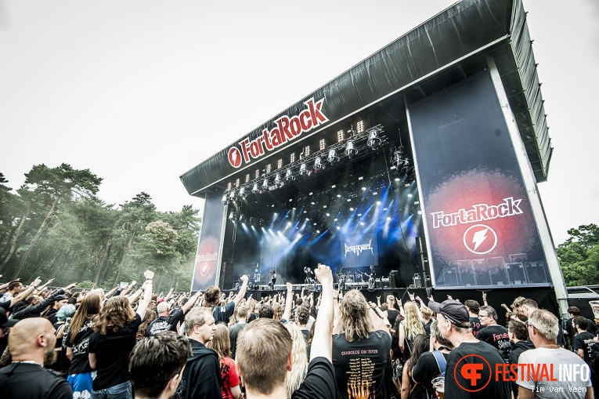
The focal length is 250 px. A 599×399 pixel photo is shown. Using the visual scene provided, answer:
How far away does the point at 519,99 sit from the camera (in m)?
9.91

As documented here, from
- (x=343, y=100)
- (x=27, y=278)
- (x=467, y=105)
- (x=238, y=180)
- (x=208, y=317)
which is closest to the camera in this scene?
(x=208, y=317)

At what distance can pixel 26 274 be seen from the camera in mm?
25984

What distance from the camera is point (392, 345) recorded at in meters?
3.98

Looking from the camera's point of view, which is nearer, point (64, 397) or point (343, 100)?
point (64, 397)

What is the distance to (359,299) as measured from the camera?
233 centimetres

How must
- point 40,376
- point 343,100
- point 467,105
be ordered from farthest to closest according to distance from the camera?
point 343,100 → point 467,105 → point 40,376

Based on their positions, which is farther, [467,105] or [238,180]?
[238,180]

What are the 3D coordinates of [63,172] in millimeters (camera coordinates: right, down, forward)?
(-24961, -2893, 26891)

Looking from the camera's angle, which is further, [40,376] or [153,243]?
[153,243]

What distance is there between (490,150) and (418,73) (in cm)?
370

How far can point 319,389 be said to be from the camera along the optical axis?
0.98 m

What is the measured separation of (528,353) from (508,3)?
932cm

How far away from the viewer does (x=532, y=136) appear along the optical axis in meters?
11.8

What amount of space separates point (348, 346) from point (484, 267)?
683 centimetres

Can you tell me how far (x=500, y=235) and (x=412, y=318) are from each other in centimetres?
542

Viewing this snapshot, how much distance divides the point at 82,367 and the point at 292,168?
11.1m

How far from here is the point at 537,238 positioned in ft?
21.4

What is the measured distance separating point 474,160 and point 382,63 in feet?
15.9

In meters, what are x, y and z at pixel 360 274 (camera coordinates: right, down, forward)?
(4.00, 4.92, 16.69)

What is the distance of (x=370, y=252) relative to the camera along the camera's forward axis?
54.9 feet

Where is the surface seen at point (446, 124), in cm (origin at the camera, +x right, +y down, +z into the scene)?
(523, -267, 905)

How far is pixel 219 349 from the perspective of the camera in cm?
243
